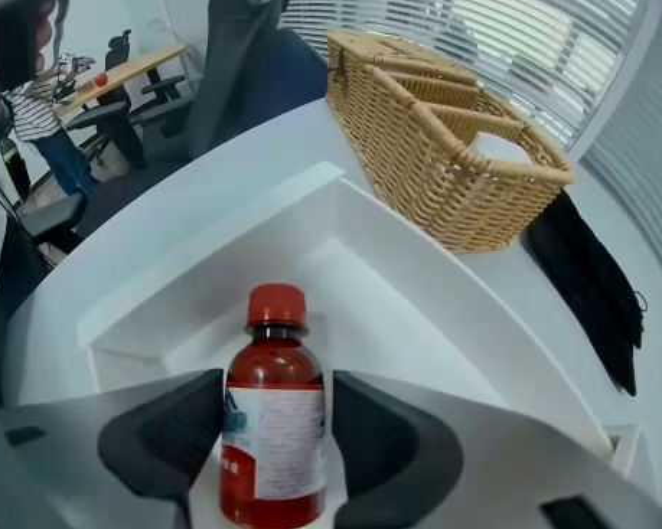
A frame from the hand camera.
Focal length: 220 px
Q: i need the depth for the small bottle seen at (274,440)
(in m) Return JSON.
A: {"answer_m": 0.067}
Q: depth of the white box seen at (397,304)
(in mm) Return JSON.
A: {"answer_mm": 136}
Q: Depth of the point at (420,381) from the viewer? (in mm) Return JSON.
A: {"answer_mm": 116}
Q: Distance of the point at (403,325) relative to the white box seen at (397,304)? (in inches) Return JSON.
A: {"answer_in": 0.5}
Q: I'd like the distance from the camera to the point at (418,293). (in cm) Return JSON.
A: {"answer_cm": 12.6}
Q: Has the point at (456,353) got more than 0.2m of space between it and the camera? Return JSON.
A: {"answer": false}
